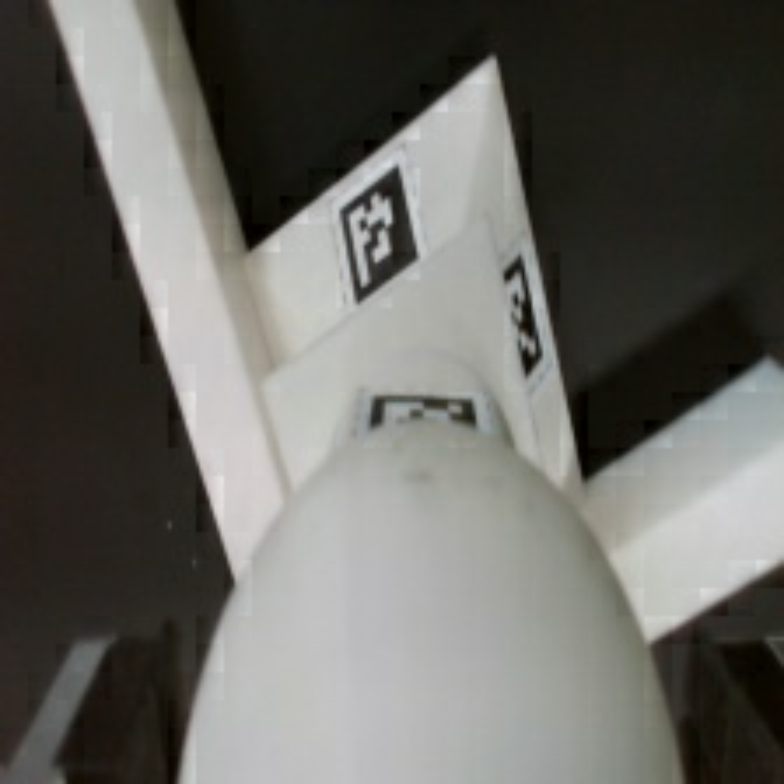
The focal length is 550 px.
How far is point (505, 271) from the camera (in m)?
0.167
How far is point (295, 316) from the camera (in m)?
0.178
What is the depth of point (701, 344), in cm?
18.6
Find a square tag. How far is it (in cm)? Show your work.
Position in the image: (379, 236)
Endpoints: (339, 234), (418, 221)
Apparent size = √((418 - 339)² + (234 - 221)²) = 80 px
True size ≈ 2.5 cm
Depth = focal length · true size / apparent size = 550 · 2.5 / 80 = 17.2 cm
